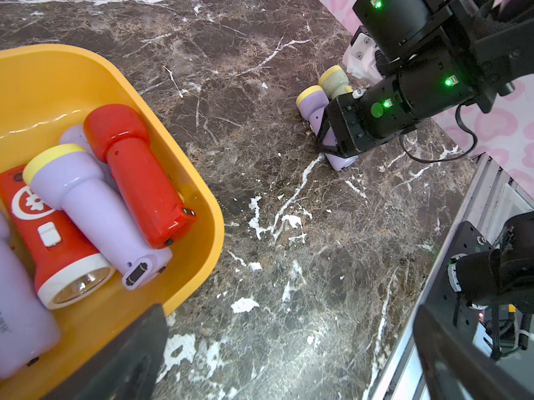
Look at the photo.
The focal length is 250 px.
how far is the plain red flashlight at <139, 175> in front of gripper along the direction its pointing Approx. 11.6 cm
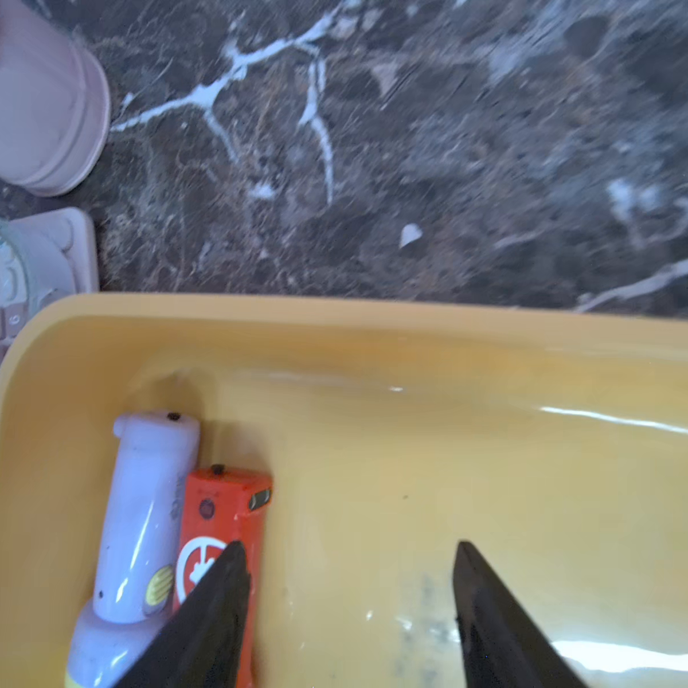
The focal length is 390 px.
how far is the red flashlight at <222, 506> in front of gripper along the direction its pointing Approx. 6.0 cm
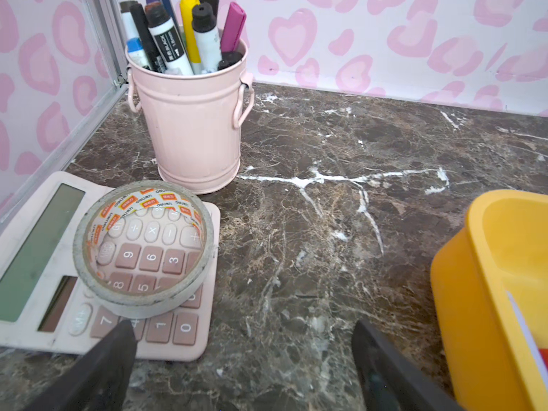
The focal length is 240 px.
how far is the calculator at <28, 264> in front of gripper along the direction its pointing Approx. 6.2 cm
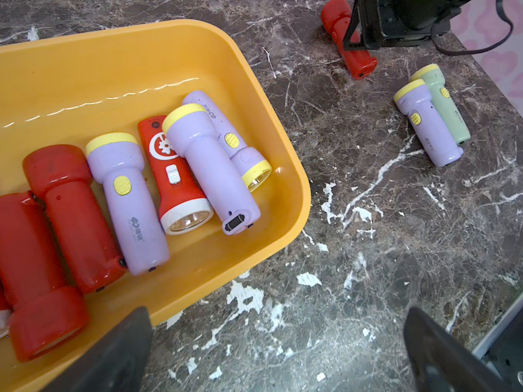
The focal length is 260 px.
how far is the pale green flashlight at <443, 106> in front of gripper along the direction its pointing Approx. 31.1 cm
